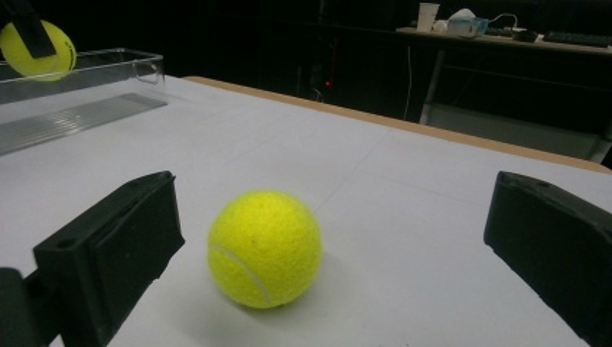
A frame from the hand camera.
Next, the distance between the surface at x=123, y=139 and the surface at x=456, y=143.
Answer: 16.8 in
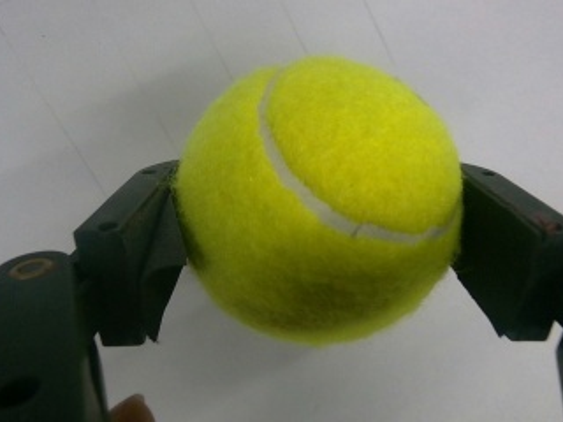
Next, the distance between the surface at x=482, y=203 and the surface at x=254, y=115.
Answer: 2.4 in
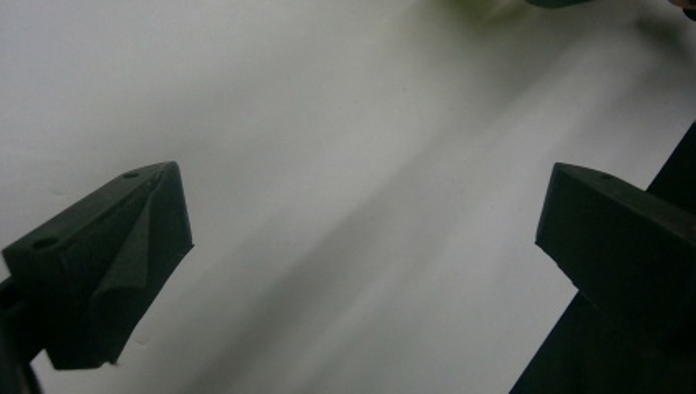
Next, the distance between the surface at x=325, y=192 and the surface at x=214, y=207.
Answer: 2.0 in
